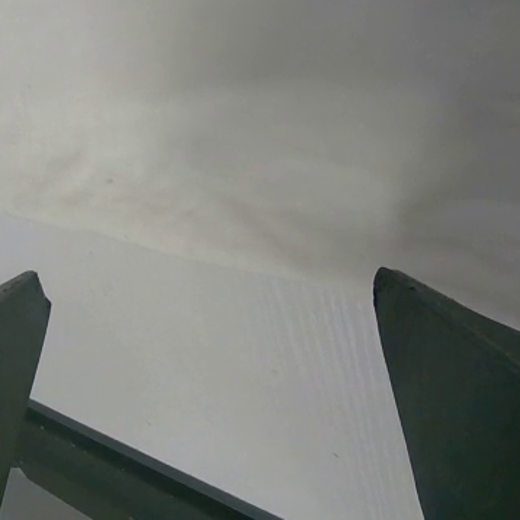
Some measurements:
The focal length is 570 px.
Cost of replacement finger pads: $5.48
Prompt: How far in the gripper's pointing direction does the point at (259, 63) lie beyond the fingertips? (Unit: cm)
Response: 4.9 centimeters

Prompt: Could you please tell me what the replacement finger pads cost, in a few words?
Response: They cost $5.48.

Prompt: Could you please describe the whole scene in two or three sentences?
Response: A pale, cream-grey material that looks like soft fabric fills the upper part of the view, above a smooth whitish surface. Two dark, pointed gripper fingers reach in from the lower left and lower right. The picture is rather dim and soft, with shadow towards the upper right.

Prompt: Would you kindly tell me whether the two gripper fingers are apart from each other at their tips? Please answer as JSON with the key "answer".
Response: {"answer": "yes"}

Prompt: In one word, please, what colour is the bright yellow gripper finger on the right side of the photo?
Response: Green

